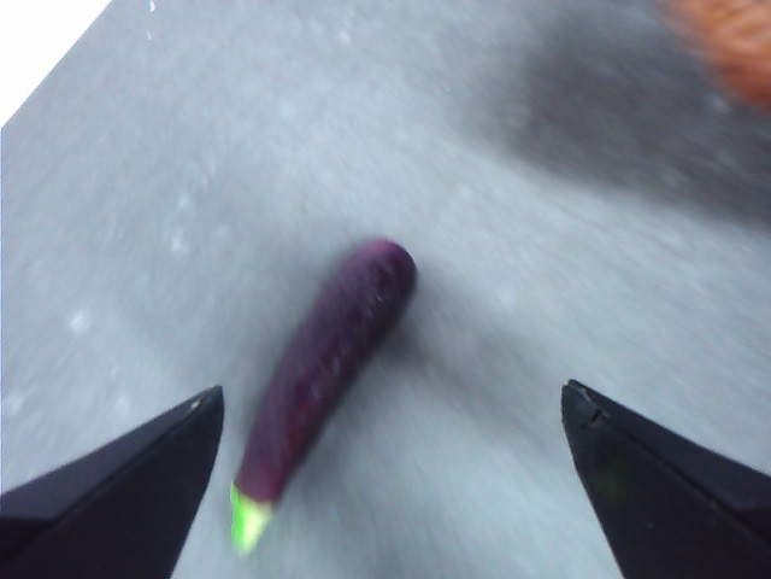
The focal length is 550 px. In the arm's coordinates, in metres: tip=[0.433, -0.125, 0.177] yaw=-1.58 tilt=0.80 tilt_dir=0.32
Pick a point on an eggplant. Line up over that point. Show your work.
Eggplant: at (363, 300)
Going straight down, the gripper lands at: (496, 459)
Gap right in the picture ≈ -0.056 m
Gap up in the picture ≈ 0.076 m
Picture right, in the arm's axes = (cos(yaw), sin(yaw)) = (cos(-1.58), sin(-1.58)) = (-0.009, -1.000)
Picture up, in the arm's axes = (-sin(yaw), cos(yaw)) = (1.000, -0.009)
Move = gap right × picture right + gap up × picture up = -0.056 × (-0.009, -1.000) + 0.076 × (1.000, -0.009) = (0.077, 0.055) m
Goal = tip + move = (0.433, -0.125) + (0.077, 0.055) = (0.510, -0.070) m
Distance to move = √(0.077² + 0.055²) = 0.095 m
Already lined up (within 0.02 m)? 0.095 ≥ 0.02, so no
